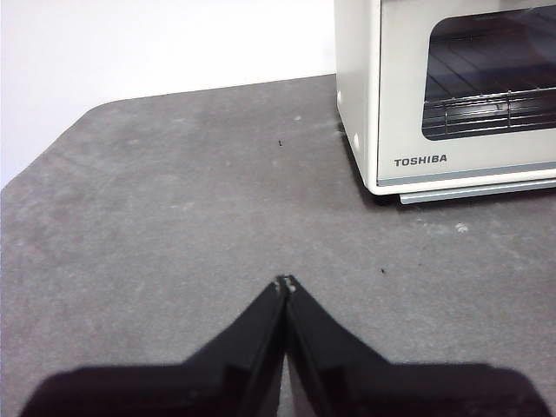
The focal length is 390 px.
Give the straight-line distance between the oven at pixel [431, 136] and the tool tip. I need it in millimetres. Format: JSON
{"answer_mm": 234}
